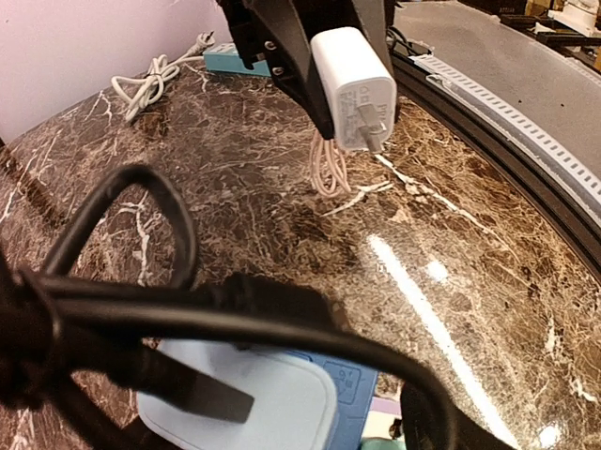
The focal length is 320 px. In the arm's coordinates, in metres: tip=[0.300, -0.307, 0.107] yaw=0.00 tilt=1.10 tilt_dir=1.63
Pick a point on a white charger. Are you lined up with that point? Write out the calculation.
White charger: at (360, 86)
Spot straight below the gripper: (316, 419)
Offset right in the picture ≈ 0.029 m
Offset up in the picture ≈ 0.097 m
Picture right, in the arm's axes = (cos(yaw), sin(yaw)) = (cos(0.00), sin(0.00)) = (1.000, 0.000)
Picture up, in the arm's axes = (-sin(yaw), cos(yaw)) = (0.000, 1.000)
Move = offset right × picture right + offset up × picture up = 0.029 × (1.000, 0.000) + 0.097 × (0.000, 1.000) = (0.029, 0.097) m
Target = tip + move = (0.300, -0.307) + (0.029, 0.097) = (0.329, -0.210) m
Distance to move = √(0.029² + 0.097²) = 0.101 m
Lined up (within 0.02 m)? 0.101 ≥ 0.02, so no
